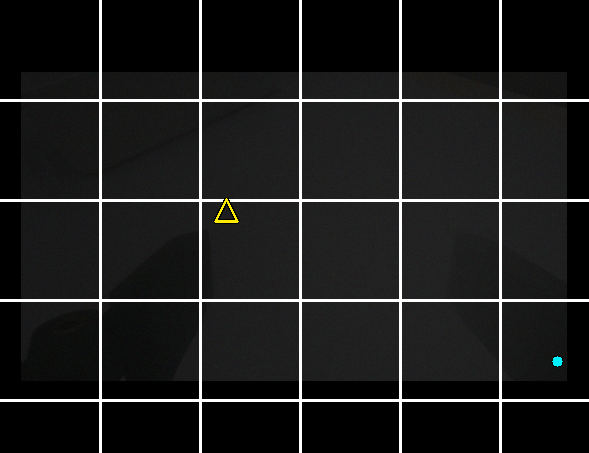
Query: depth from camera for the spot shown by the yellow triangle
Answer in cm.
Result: Approximately 27.5 centimeters
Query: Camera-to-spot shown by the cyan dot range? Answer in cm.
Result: Approximately 6.6 centimeters
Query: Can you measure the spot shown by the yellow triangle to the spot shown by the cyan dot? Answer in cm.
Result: Approximately 24.3 centimeters
